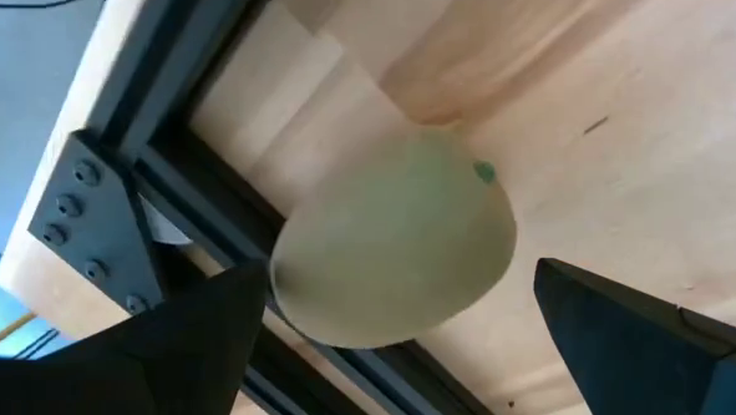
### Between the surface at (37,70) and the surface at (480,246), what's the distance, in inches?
64.2 in or so.

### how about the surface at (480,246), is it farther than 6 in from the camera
no

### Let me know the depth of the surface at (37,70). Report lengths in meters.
About 1.254 m.

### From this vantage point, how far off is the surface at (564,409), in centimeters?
The camera is 15.5 cm from the surface at (564,409).

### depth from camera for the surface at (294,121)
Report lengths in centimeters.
Depth: 12.7 cm.

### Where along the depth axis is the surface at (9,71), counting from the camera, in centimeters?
That's 128.9 cm.

